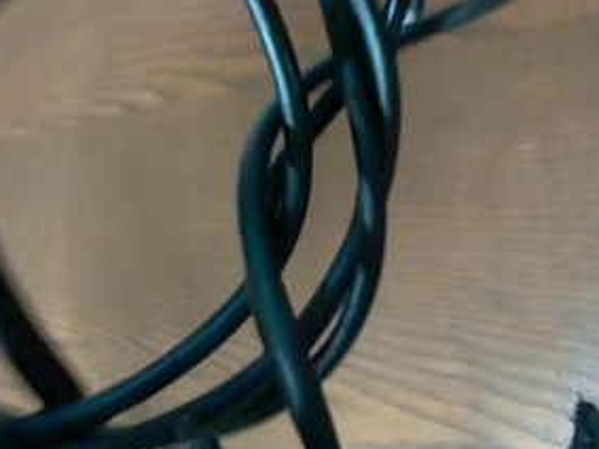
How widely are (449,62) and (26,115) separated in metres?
0.500

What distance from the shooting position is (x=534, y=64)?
0.928 ft

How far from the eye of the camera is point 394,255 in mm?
333

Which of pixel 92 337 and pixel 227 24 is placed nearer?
pixel 227 24

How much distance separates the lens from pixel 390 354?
1.083ft

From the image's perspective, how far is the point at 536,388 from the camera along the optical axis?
0.270 metres

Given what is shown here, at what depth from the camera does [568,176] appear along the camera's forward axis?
0.878 ft

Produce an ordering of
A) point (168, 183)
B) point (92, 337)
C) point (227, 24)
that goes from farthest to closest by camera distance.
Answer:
point (92, 337) > point (168, 183) > point (227, 24)

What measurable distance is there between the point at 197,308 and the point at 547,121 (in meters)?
0.262

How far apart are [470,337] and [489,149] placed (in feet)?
0.275

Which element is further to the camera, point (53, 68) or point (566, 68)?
point (53, 68)

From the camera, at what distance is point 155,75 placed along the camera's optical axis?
0.517 meters

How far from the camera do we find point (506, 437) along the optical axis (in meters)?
0.279

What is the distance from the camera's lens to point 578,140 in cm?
26.5

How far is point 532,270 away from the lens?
27.6cm

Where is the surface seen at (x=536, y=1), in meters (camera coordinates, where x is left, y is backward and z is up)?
(-0.101, -0.285, 0.095)

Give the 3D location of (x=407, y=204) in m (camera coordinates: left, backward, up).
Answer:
(-0.053, -0.329, 0.010)

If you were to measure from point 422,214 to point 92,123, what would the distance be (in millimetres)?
357

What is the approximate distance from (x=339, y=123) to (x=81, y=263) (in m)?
0.301

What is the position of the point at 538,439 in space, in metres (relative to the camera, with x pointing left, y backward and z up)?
(-0.098, -0.268, -0.088)

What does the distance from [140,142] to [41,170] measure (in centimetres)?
17.6

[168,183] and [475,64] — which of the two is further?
[168,183]

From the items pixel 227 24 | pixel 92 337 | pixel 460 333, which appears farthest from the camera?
pixel 92 337
